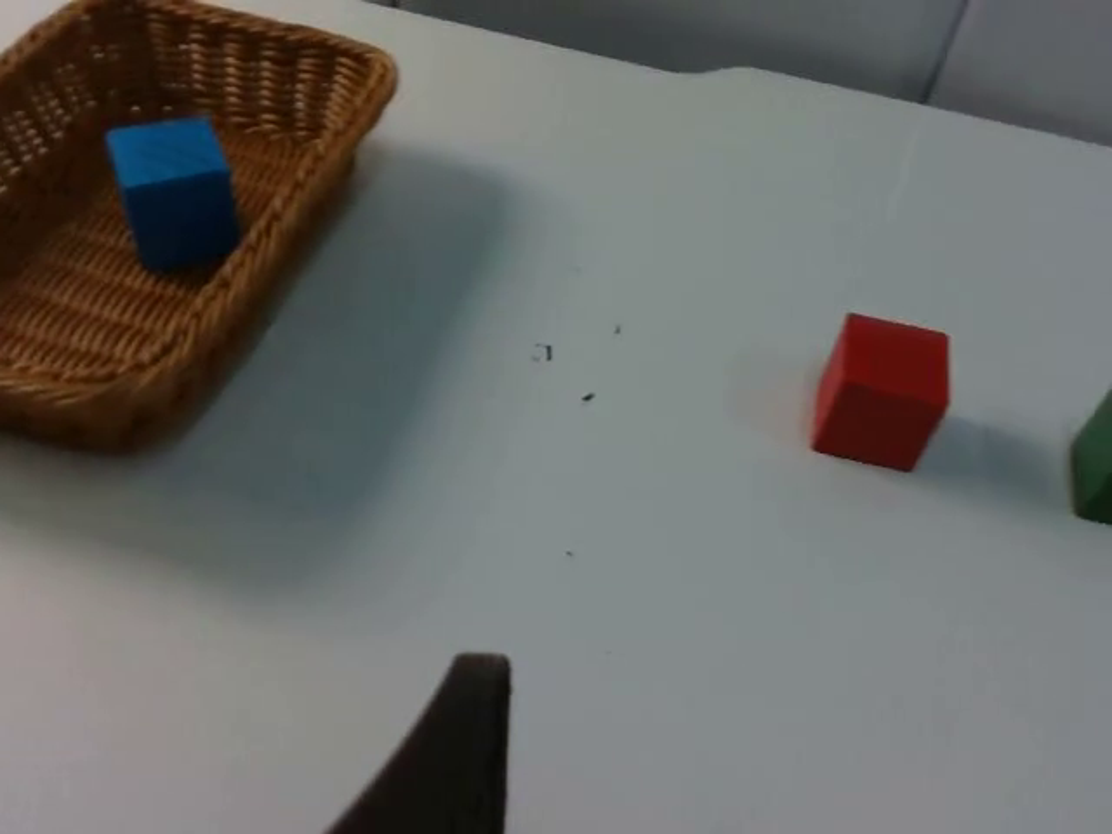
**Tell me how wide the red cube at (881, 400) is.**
roughly 5.9 centimetres

